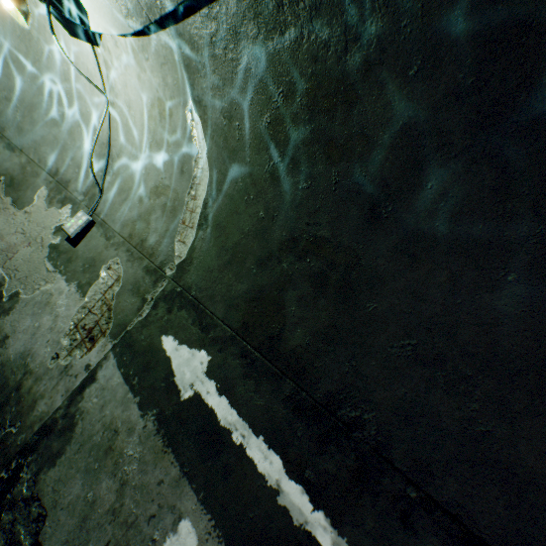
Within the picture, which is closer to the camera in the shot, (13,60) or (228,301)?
(228,301)

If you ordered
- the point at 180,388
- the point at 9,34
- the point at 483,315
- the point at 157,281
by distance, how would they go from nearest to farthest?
1. the point at 483,315
2. the point at 180,388
3. the point at 157,281
4. the point at 9,34

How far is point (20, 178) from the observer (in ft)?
16.8

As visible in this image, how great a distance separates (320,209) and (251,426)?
1470 mm

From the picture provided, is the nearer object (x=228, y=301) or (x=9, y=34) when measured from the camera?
(x=228, y=301)

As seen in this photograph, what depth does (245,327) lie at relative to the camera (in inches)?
97.0

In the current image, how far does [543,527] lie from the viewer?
1.19m

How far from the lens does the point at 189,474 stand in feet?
6.88

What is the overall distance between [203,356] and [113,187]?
11.2 ft

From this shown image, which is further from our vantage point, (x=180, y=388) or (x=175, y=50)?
(x=175, y=50)

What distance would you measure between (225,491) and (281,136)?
91.5 inches

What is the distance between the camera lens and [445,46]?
4.29 feet

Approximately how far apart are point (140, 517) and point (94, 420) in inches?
41.9

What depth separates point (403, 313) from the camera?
65.7 inches

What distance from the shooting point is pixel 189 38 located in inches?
101

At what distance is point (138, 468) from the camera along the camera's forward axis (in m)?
2.32

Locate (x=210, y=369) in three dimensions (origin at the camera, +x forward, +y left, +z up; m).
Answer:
(2.48, 0.49, -0.74)

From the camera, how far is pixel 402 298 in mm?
1680

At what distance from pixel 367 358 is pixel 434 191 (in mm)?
929

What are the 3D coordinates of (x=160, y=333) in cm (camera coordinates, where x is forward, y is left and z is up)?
(305, 109, -58)

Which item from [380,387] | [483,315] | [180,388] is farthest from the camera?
[180,388]

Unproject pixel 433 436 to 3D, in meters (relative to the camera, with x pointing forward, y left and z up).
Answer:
(1.48, -0.73, -0.74)

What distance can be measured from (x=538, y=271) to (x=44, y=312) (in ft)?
16.9
